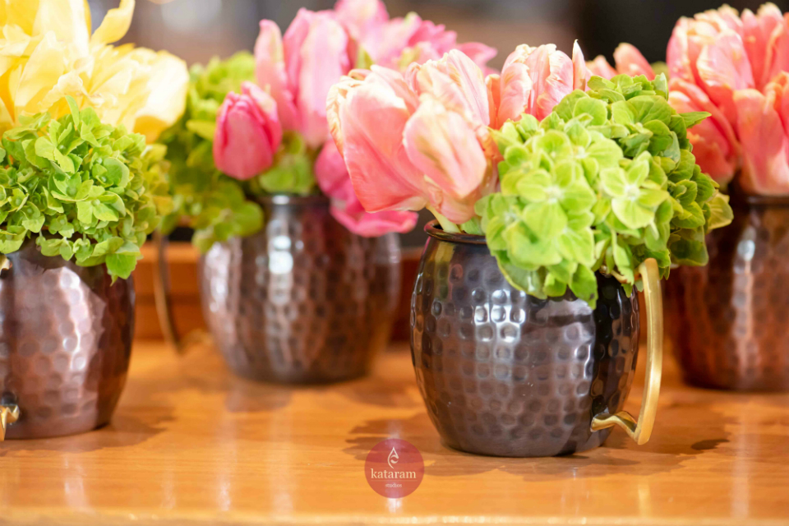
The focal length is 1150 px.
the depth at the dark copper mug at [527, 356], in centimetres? That's 44.5 centimetres.
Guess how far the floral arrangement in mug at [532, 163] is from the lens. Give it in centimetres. It's 41.5 centimetres away.
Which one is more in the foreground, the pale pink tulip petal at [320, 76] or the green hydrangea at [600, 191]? The green hydrangea is closer to the camera.
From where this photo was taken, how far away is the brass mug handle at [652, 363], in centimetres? Its depth is about 44.1 centimetres.
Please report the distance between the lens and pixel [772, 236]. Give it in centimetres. Around 52.8 centimetres.
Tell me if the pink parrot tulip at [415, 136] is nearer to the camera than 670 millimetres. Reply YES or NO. YES.
